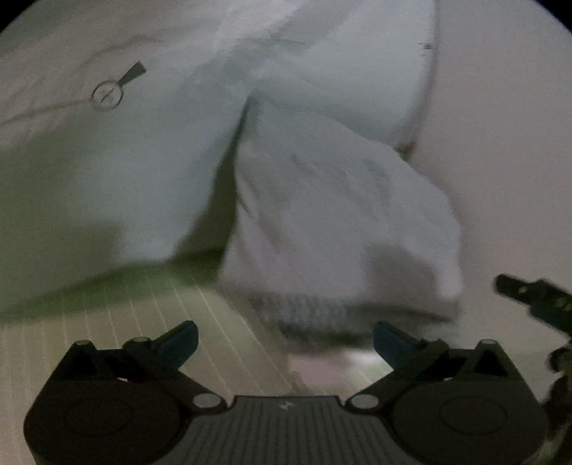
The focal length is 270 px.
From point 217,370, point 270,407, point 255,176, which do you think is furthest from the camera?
point 217,370

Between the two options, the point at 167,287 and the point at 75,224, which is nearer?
the point at 75,224

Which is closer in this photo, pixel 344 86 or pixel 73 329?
pixel 73 329

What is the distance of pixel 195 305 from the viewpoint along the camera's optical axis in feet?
1.326

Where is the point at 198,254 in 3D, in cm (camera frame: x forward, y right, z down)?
(49.9, -18.1, -1.8)

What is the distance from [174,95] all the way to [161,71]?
3.6cm

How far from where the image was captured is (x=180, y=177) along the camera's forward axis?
344mm

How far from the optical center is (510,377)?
61mm

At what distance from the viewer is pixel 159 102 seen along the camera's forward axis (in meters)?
0.234

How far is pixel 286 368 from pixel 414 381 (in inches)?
12.65

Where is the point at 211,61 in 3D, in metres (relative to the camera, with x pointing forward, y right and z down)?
(0.238, -0.094, -0.234)

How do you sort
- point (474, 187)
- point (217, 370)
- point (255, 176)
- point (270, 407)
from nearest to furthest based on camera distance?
point (270, 407) < point (255, 176) < point (217, 370) < point (474, 187)

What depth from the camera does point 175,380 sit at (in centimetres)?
7.0

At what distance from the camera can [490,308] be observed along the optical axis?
16.08 inches

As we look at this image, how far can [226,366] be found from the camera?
0.340 meters

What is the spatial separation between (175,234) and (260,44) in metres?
0.326

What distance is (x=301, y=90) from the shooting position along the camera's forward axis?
1.102 feet

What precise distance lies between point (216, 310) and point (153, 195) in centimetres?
20.1

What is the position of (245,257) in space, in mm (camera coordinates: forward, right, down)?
(256, -44, -5)

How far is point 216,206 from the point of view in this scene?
43.5cm

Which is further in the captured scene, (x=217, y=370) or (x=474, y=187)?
(x=474, y=187)

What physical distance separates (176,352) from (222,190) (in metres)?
0.346

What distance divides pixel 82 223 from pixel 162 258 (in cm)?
17.5
